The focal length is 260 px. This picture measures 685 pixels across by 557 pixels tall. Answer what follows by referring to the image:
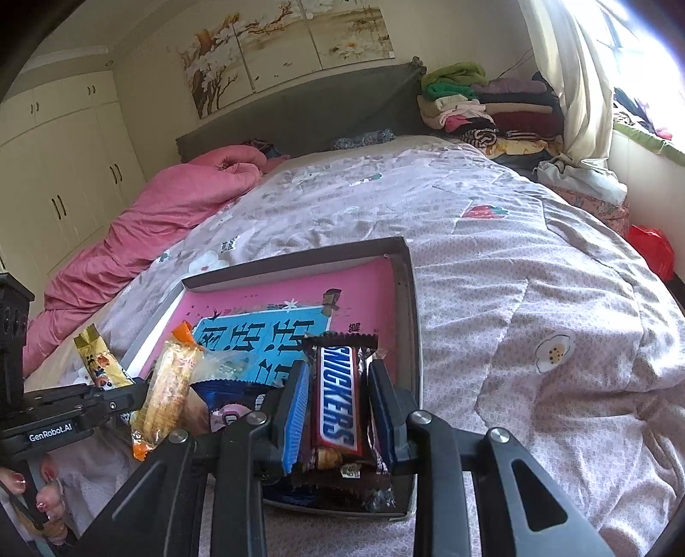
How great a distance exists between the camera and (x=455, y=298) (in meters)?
0.20

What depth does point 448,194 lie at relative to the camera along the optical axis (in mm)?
411

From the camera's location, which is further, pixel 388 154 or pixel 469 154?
pixel 388 154

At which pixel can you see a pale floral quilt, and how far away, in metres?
(535, 279), 0.180 metres

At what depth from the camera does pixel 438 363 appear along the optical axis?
159 mm

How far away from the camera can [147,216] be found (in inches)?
23.29

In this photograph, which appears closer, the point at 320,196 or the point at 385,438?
the point at 385,438

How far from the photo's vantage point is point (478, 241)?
0.826ft

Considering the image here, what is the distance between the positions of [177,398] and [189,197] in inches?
29.20

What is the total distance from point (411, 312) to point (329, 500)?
13.4 cm

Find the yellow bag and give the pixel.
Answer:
(96, 360)

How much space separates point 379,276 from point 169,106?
287.0 cm

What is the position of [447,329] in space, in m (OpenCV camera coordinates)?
(0.077, 0.021, 0.177)

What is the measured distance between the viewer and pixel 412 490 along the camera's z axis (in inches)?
3.29

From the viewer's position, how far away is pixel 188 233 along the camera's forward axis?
71.1 centimetres

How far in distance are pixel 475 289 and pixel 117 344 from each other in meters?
0.43

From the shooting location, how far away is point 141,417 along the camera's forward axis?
12.7cm

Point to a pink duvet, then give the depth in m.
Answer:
(171, 202), 0.634 m

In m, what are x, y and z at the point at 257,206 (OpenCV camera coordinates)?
(-0.212, -0.238, 0.624)

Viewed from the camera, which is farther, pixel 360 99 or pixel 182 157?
pixel 182 157
